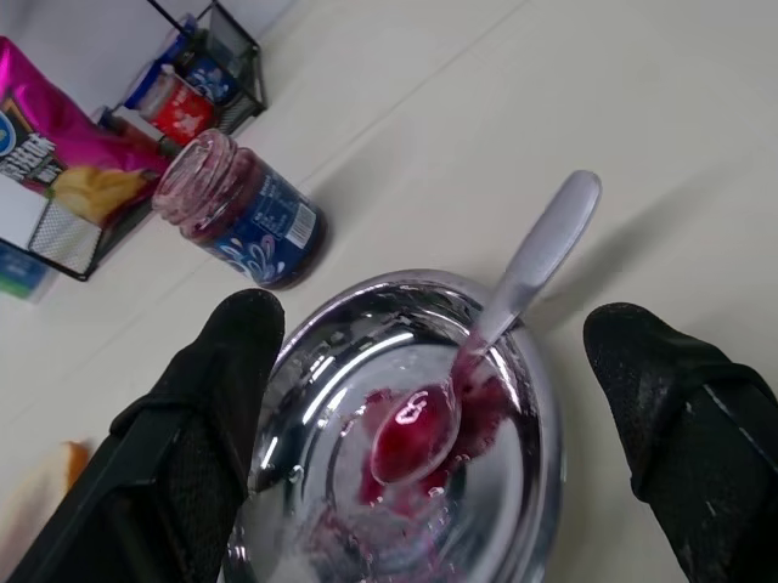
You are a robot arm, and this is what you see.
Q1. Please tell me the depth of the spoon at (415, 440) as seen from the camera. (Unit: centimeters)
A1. 16.9 centimeters.

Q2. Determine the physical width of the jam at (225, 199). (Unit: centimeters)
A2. 5.5 centimeters.

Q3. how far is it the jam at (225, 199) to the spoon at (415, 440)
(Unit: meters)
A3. 0.153 meters.

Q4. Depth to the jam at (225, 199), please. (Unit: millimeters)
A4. 242 millimeters.

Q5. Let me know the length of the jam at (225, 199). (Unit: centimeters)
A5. 9.1 centimeters.

